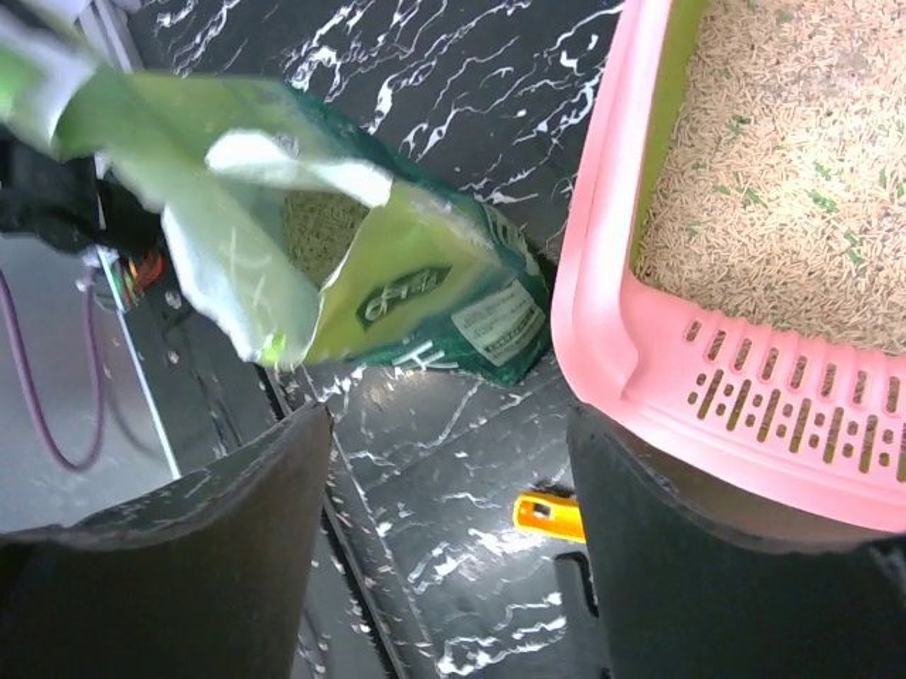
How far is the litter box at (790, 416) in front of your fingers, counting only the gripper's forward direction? 5.1 cm.
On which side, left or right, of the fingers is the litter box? Right.
